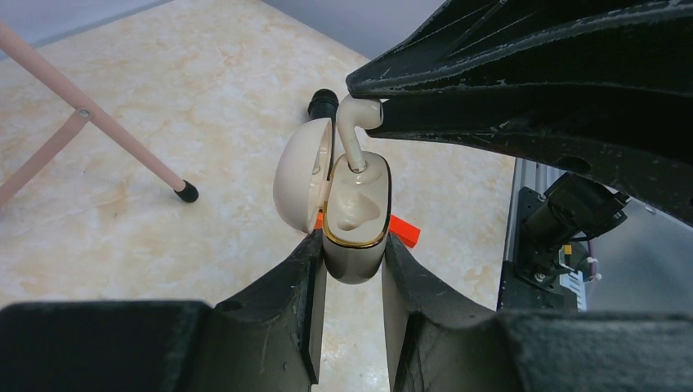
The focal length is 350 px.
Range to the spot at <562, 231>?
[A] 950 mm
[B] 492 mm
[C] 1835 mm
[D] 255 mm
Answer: B
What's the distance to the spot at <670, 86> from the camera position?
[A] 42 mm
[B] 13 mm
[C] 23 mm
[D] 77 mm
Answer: D
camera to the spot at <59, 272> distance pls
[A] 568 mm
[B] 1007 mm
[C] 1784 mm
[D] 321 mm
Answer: D
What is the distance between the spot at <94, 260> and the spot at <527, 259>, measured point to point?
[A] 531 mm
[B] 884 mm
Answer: A
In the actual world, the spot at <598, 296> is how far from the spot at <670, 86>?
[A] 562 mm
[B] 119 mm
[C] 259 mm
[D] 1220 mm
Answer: A
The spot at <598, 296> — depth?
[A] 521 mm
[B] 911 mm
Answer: A
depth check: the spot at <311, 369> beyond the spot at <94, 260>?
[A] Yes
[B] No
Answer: B
